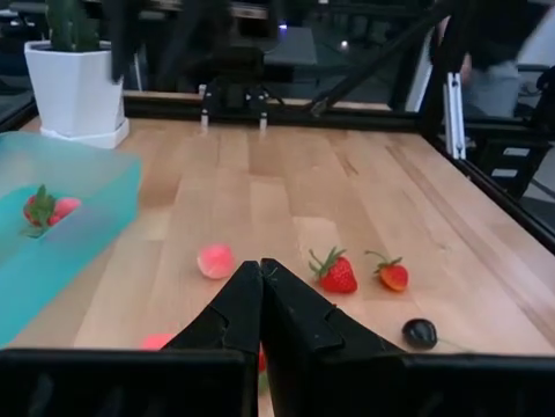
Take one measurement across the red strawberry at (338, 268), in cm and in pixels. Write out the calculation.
True span ≈ 3.0 cm
Edges: (318, 277), (350, 263)
Apparent span = √((350 - 318)² + (277 - 263)²) = 35 px
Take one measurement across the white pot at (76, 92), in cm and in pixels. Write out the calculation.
True span ≈ 12.2 cm
Edges: (36, 100), (122, 87)
Apparent span = √((122 - 36)² + (100 - 87)²) = 87 px
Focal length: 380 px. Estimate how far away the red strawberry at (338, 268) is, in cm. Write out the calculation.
Distance = focal length × true span / apparent span = 380 × 3.0 / 35 = 32.6 cm
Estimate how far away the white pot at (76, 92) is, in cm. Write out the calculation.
Distance = focal length × true span / apparent span = 380 × 12.2 / 87 = 53.3 cm
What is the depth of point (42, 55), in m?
0.490
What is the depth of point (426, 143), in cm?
67.7
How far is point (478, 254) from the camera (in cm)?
40.2
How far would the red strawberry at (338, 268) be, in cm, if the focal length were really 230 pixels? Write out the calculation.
Distance = focal length × true span / apparent span = 230 × 3.0 / 35 = 19.7 cm
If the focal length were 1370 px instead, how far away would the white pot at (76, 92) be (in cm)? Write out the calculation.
Distance = focal length × true span / apparent span = 1370 × 12.2 / 87 = 192.1 cm
